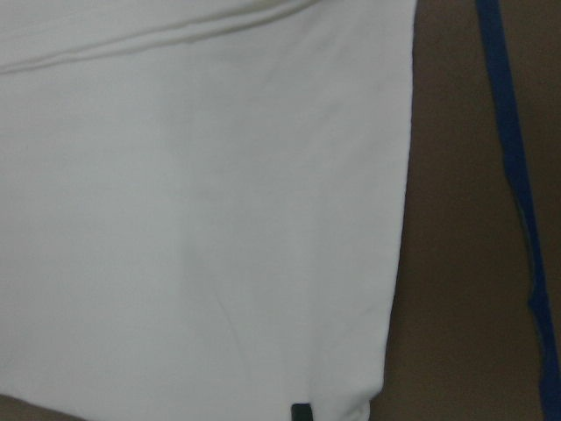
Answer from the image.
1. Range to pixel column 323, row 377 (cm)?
21.2 cm
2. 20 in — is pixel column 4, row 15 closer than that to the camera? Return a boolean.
True
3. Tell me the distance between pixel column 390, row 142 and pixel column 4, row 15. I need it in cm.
28.2 cm
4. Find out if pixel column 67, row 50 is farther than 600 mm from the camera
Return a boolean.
False
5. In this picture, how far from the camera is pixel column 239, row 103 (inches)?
9.2 in
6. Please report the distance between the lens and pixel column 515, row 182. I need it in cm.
19.3 cm
